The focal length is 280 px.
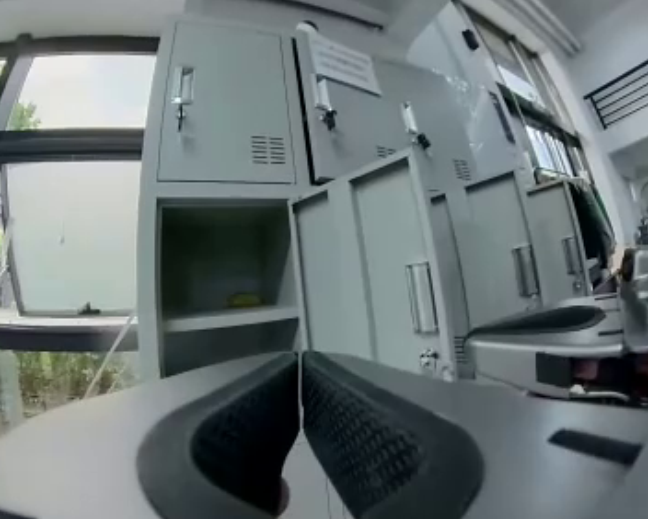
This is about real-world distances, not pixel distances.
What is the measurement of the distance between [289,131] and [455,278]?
0.47 metres

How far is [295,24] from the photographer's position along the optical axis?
1.19 m

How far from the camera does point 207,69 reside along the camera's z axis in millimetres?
480

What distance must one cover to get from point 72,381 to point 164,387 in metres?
1.44

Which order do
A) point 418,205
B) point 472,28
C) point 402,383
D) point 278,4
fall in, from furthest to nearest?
point 472,28, point 278,4, point 418,205, point 402,383

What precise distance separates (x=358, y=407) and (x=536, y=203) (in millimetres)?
831

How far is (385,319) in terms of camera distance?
1.347 ft

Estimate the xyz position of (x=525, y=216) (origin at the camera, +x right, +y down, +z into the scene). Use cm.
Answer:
(38.6, -7.1, 47.3)

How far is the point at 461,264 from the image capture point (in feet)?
1.86

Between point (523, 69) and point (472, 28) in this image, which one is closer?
point (472, 28)

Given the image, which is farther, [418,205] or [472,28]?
[472,28]

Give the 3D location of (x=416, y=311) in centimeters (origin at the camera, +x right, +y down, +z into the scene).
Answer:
(12.3, 7.1, 36.8)

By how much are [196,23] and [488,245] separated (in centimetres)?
83.2

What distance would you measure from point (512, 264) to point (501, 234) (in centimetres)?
6.1

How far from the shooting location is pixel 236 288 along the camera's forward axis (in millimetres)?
805

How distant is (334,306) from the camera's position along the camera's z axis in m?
0.47

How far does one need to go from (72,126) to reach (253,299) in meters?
1.26

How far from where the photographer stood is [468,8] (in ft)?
10.52

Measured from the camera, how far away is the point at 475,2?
3.08 metres

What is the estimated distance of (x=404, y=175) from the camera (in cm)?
37.6

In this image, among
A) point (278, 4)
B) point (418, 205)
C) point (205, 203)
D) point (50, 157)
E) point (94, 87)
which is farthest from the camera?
point (278, 4)

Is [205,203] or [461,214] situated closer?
[205,203]

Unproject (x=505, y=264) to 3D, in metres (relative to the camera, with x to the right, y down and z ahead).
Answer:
(0.357, 0.017, 0.510)
